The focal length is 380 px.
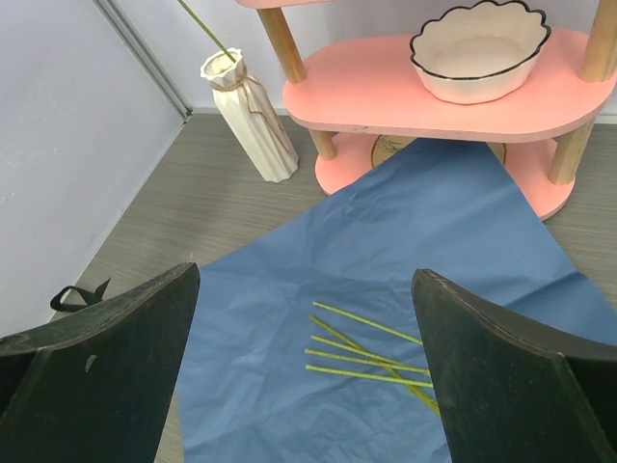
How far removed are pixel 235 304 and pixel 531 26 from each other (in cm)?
52.8

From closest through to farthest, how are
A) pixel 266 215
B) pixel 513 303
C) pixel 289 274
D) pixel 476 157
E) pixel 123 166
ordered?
pixel 513 303 → pixel 476 157 → pixel 289 274 → pixel 266 215 → pixel 123 166

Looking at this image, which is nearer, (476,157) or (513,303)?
(513,303)

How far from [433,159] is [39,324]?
825mm

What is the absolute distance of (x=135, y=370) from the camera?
0.098 metres

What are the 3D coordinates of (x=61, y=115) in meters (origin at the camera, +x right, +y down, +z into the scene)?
(-0.496, -0.231, 0.744)

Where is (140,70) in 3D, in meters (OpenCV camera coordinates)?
(-0.396, -0.374, 0.874)

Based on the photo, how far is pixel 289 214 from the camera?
67.2 centimetres

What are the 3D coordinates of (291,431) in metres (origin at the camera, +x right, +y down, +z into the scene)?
(-0.023, 0.254, 0.476)

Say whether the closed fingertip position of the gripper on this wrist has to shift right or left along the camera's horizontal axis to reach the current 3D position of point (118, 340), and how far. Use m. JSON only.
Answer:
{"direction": "left", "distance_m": 0.043}

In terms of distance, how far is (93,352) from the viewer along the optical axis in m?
0.079

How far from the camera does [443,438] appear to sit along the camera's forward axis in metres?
0.421

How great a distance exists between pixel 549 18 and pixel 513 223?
0.283 meters

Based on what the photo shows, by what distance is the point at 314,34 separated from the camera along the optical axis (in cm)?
67.2

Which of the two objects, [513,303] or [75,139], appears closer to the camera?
[513,303]

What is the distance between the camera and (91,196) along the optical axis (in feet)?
2.693

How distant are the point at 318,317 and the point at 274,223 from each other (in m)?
0.201

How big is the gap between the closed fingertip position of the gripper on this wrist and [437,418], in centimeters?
37.9

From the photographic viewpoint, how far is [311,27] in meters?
0.663

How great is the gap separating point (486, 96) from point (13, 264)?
0.844m

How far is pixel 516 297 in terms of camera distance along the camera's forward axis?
47.3 centimetres

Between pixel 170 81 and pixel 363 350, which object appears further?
pixel 170 81

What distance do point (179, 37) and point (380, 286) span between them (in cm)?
67.7

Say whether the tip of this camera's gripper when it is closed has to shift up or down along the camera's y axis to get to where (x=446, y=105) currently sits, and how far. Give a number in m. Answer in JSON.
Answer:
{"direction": "up", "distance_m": 0.160}

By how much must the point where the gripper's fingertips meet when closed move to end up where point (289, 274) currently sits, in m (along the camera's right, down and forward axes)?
(-0.029, 0.051, 0.450)

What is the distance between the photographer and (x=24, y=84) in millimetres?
682

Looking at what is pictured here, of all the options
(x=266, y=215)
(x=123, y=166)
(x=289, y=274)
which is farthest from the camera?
(x=123, y=166)
